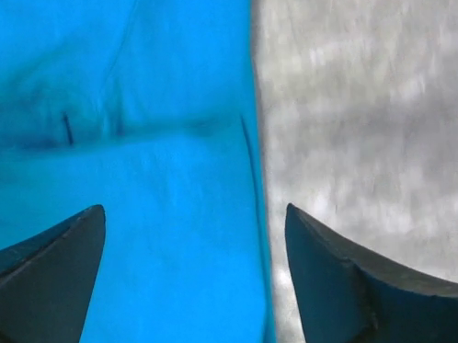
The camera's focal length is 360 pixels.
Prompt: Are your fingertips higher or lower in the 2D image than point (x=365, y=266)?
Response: higher

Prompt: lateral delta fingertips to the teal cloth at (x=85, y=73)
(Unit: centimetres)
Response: left: 6.6

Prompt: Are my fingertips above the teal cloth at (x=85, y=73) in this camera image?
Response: no

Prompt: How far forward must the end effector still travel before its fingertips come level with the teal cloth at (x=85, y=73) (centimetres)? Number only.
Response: 9.7

